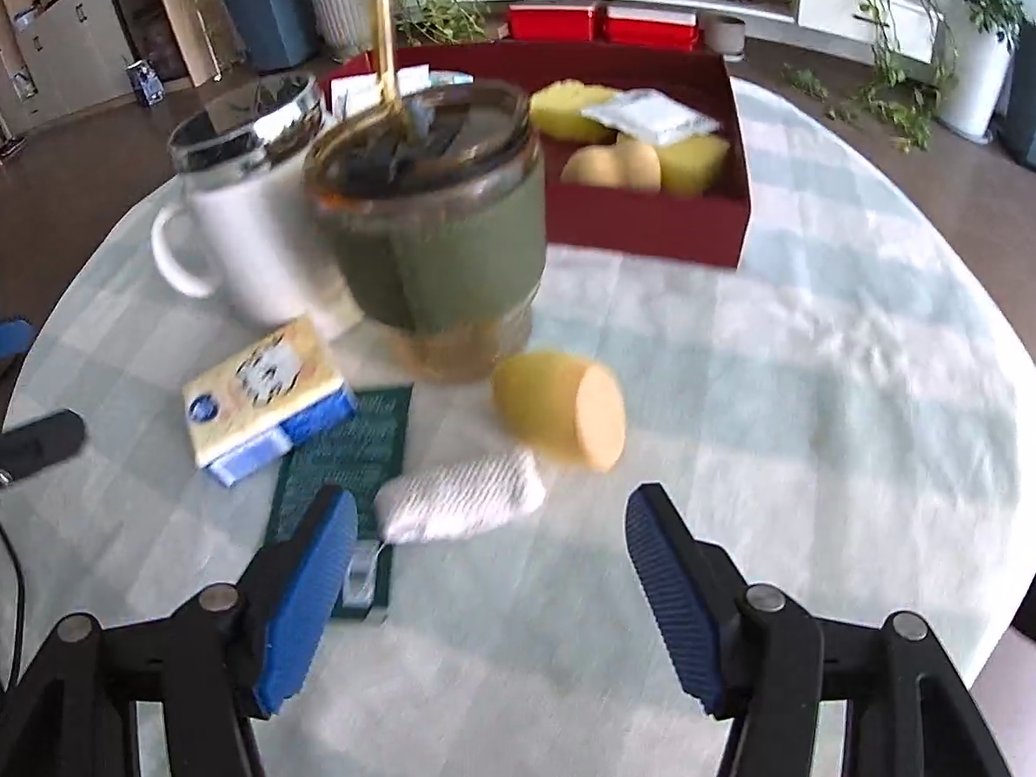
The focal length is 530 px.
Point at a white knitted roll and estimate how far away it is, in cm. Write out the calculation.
Location: (469, 498)
Endpoints: (379, 519), (542, 480)
Span in the image = sqrt((542 - 379)^2 + (519 - 480)^2) = 168 px
Physical span ≈ 5.8 cm
Distance = focal length * physical span / span in the image = 530 * 5.8 / 168 = 18.3 cm
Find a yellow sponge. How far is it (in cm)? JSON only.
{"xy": [556, 105], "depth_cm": 34.9}
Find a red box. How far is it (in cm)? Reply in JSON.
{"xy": [628, 23], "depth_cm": 161.8}
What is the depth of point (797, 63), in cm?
150.2
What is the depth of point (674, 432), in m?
0.203
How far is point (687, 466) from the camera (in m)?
0.193
